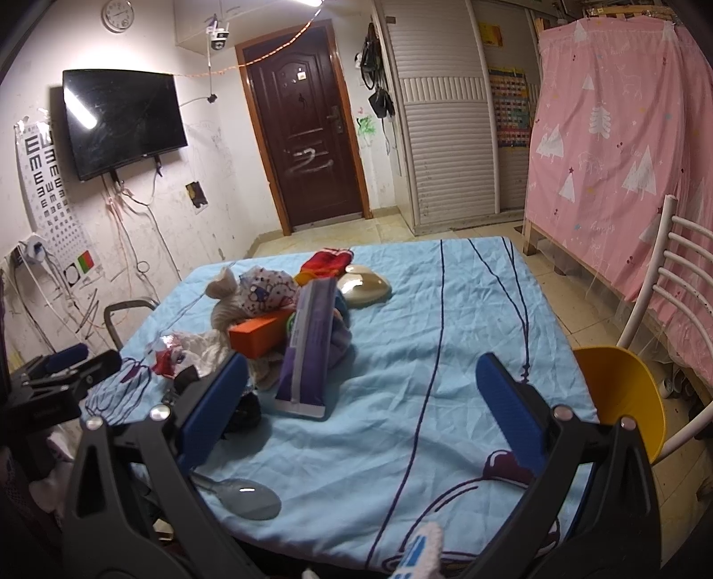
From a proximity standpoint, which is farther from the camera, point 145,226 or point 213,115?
point 213,115

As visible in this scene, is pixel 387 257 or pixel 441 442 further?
pixel 387 257

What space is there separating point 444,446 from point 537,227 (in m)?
1.69

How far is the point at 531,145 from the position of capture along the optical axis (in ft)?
4.21

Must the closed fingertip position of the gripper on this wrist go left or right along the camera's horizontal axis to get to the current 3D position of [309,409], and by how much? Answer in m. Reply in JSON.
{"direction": "left", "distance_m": 0.042}

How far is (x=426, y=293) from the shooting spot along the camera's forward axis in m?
0.30

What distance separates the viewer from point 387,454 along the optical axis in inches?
6.20

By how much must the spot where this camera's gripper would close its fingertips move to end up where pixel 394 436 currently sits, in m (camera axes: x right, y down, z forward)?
(0.022, 0.070, 0.037)

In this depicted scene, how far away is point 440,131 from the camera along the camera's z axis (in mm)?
1711

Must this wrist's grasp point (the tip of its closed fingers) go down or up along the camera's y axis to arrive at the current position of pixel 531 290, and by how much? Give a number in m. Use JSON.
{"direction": "up", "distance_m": 0.026}

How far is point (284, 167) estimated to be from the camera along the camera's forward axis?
2.39 meters

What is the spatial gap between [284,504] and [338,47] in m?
2.76

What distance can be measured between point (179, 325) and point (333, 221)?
245.7 cm

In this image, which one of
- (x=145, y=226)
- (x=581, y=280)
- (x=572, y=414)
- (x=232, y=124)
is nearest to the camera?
(x=572, y=414)

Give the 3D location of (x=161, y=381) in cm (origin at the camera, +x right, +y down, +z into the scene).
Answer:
(-23.1, 11.6, 23.9)

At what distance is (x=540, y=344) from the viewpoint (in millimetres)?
206

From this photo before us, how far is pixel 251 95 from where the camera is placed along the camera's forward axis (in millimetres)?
1929

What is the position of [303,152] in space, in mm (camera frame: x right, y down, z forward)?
(-544, -1201, 2340)

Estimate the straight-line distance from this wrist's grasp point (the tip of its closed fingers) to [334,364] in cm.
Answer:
11.8

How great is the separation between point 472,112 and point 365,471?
217.6 cm

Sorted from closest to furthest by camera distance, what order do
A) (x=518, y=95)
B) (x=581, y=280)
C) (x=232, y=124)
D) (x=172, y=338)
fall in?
(x=172, y=338), (x=581, y=280), (x=518, y=95), (x=232, y=124)

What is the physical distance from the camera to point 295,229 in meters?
2.72

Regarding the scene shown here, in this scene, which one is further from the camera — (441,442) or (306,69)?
(306,69)

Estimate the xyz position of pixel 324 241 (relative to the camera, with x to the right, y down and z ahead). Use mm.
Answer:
(-327, -353, 2398)

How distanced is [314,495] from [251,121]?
2692 millimetres

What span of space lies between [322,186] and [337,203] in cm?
22.7

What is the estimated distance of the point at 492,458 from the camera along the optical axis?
133 mm
